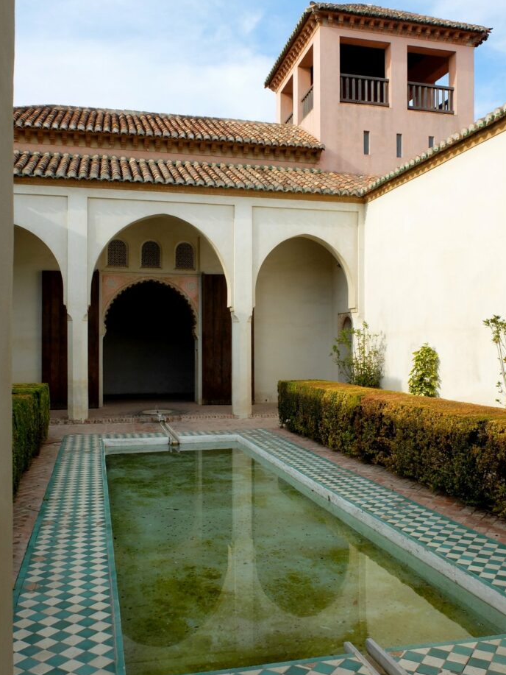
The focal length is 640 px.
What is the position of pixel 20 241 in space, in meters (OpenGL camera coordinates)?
(-5.05, 2.10, -13.83)

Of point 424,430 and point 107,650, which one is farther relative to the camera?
point 424,430

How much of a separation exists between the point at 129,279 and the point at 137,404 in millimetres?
3225

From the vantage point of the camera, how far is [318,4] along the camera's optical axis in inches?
588

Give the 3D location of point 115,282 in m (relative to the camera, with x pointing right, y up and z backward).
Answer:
(-3.10, 1.24, -14.31)

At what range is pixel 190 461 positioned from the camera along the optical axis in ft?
30.1

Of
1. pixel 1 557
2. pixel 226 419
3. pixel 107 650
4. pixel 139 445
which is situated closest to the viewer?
pixel 1 557

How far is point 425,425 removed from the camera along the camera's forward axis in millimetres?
6793

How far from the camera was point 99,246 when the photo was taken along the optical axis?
1238cm

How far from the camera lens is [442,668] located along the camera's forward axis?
3.09 metres

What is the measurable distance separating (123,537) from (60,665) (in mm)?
2507

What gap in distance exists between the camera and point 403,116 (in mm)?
15971

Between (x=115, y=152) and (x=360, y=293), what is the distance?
21.0 ft

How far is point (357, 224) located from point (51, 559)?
10.4 m

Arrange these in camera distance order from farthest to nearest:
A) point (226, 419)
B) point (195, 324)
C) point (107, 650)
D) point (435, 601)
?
point (195, 324) > point (226, 419) > point (435, 601) > point (107, 650)

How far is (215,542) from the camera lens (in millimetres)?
5495

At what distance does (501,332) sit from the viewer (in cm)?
864

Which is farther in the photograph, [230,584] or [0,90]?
[230,584]

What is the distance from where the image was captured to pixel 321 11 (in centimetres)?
1504

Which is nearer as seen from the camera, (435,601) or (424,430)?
(435,601)

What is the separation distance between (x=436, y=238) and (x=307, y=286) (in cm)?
538

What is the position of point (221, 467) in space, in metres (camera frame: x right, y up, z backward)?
(-0.43, -1.79, -8.73)

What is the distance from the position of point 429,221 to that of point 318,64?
6791 mm
